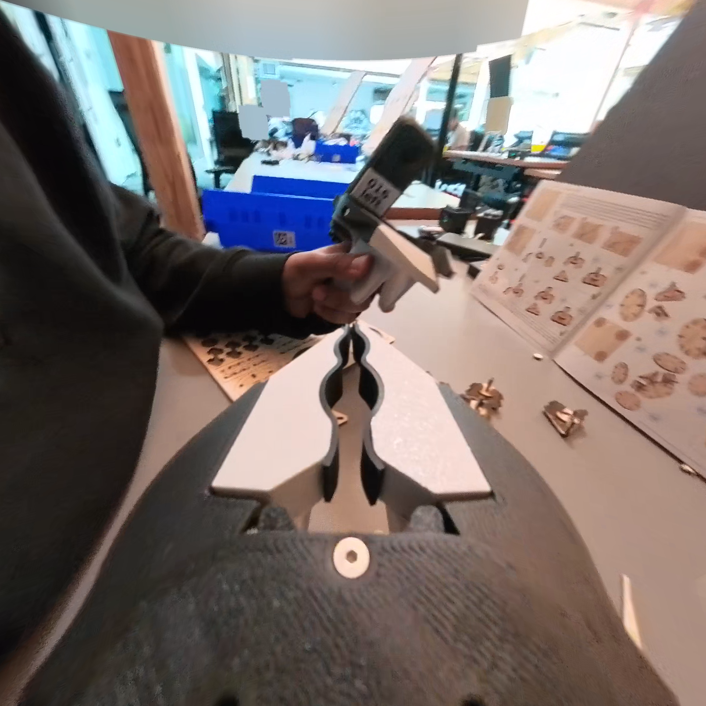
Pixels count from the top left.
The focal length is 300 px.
Identify the one closer to the camera: the open instruction booklet at (611,298) or the surface at (634,17).
the open instruction booklet at (611,298)
The surface at (681,333) — depth, in millimeters?
247 mm
Camera distance of the surface at (38,627), in millimeters?
144 mm
Camera-to-dark sleeve at (172,263) range, in millimeters?
317 mm
Judging from the image, how far is the surface at (634,17) from the open instruction booklet at (611,298), in millimeters?
7249 mm
